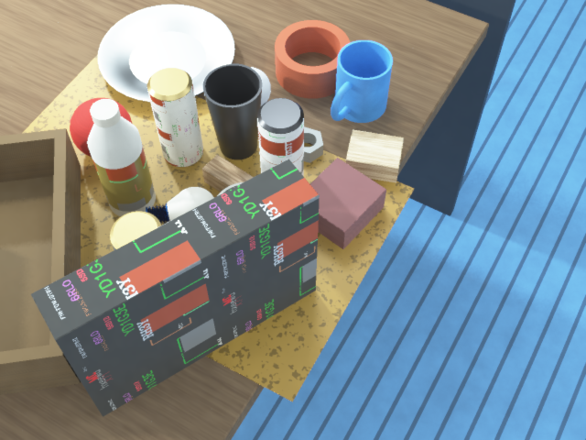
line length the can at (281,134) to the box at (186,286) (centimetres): 23
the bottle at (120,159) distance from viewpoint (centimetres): 86
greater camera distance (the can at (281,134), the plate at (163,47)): plate
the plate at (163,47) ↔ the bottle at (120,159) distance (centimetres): 31
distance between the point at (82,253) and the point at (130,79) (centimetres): 28
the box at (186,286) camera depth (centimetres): 72
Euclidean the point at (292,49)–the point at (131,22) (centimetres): 24
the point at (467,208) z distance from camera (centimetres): 170
